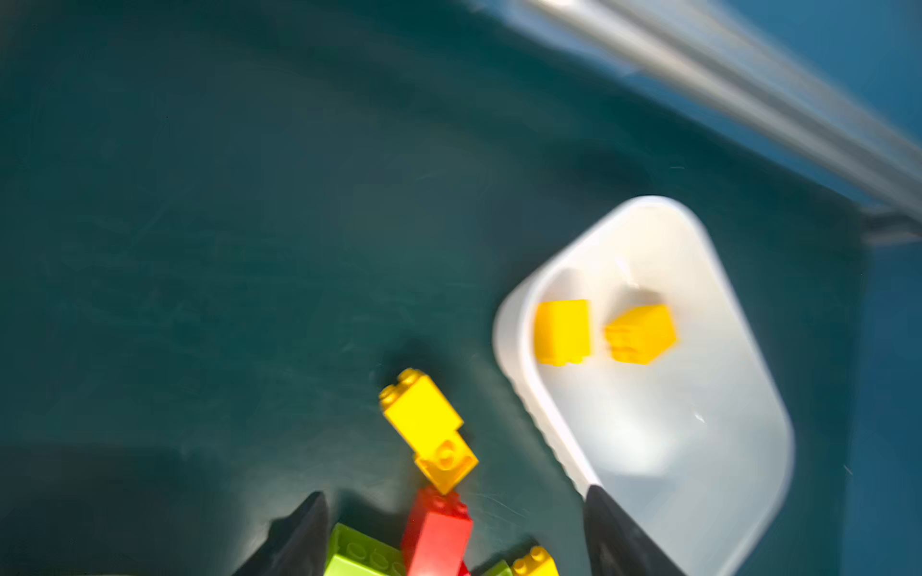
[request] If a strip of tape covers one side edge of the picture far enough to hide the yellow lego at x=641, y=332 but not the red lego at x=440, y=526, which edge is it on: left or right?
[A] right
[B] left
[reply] A
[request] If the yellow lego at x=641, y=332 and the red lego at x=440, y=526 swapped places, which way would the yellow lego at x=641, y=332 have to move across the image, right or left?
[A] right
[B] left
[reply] B
